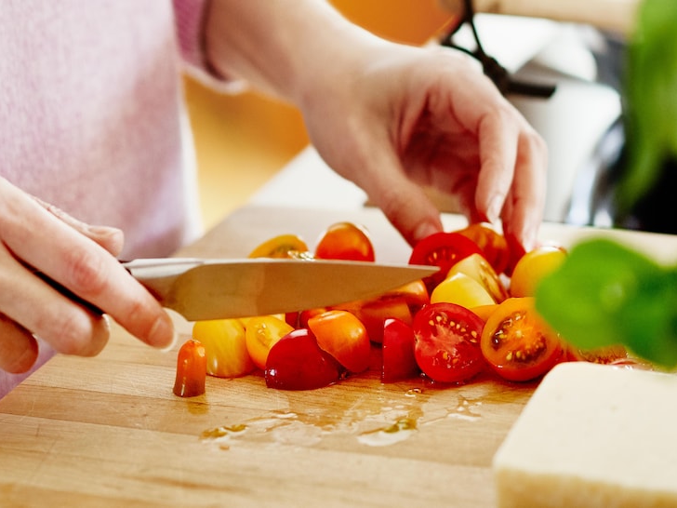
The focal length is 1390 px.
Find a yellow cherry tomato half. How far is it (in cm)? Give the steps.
Pixel: (281, 247)
Edges: (247, 255), (306, 244)
Apparent size = √((306 - 247)² + (255 - 244)²) = 60 px
Physical size ≈ 3.1 cm
Depth = focal length × physical size / apparent size = 1390 × 3.1 / 60 = 71.8 cm
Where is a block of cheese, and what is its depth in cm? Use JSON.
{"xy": [632, 446], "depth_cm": 52.3}
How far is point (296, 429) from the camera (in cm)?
59.3
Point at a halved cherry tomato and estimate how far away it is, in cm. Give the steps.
Pixel: (520, 341)
Edges: (496, 309), (544, 373)
Apparent size = √((544 - 496)² + (373 - 309)²) = 80 px
Physical size ≈ 3.6 cm
Depth = focal length × physical size / apparent size = 1390 × 3.6 / 80 = 62.5 cm
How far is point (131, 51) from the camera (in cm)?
82.3
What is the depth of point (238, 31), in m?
0.852
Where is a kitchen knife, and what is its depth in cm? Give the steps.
Pixel: (265, 283)
Edges: (145, 286), (435, 269)
Apparent size = √((435 - 145)² + (286 - 269)²) = 290 px
Physical size ≈ 12.8 cm
Depth = focal length × physical size / apparent size = 1390 × 12.8 / 290 = 61.4 cm
